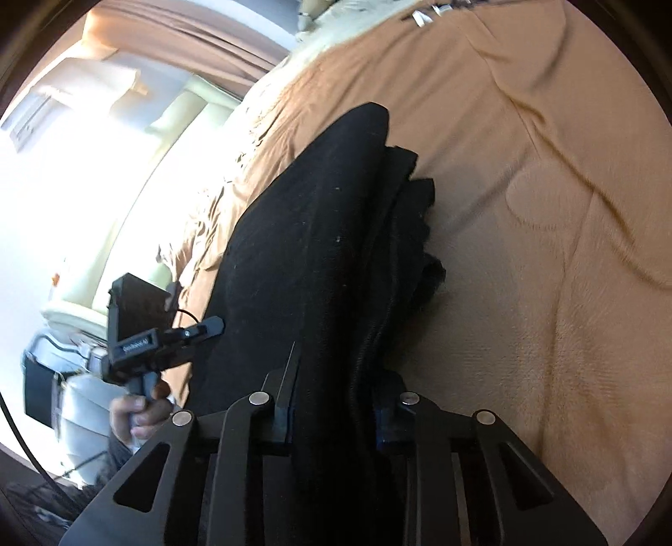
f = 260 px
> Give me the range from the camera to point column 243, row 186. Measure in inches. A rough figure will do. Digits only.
26
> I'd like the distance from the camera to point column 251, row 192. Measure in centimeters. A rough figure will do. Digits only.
58
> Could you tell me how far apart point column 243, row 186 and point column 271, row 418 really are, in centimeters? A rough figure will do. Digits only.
70
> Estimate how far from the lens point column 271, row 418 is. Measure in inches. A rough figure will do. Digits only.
3
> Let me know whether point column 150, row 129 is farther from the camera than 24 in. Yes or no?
Yes
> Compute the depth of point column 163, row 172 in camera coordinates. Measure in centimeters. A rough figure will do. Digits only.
123
